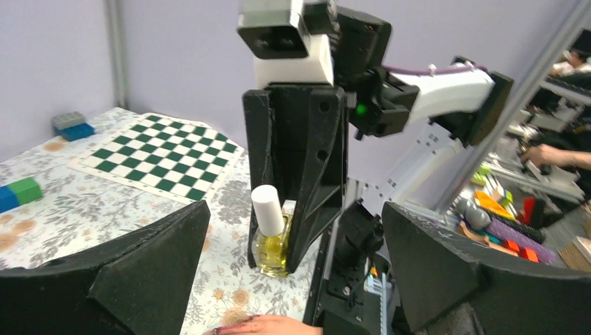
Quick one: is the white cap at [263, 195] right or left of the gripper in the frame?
left

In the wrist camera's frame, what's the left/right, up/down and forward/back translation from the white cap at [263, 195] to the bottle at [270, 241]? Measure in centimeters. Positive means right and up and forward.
(0.2, -3.0, 1.4)

